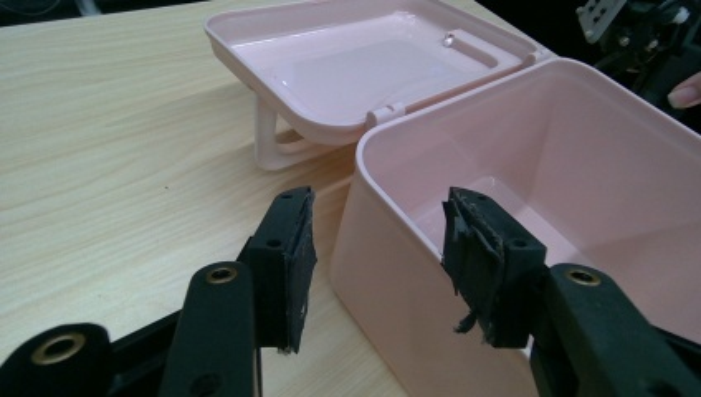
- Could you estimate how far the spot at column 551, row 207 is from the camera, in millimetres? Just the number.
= 319
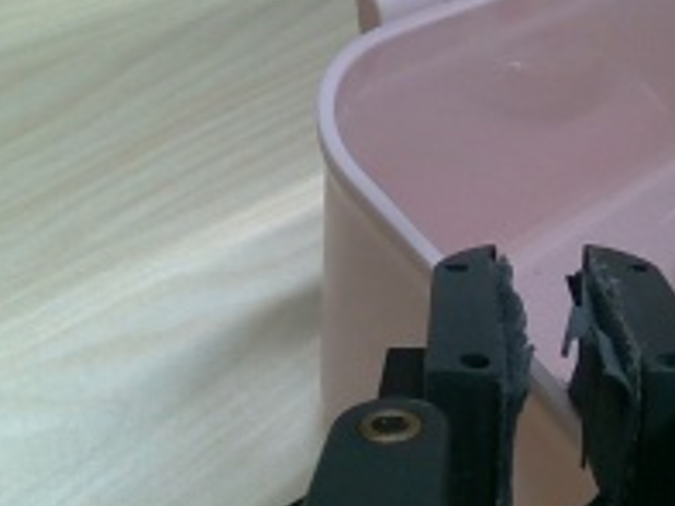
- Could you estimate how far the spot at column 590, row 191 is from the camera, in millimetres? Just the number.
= 268
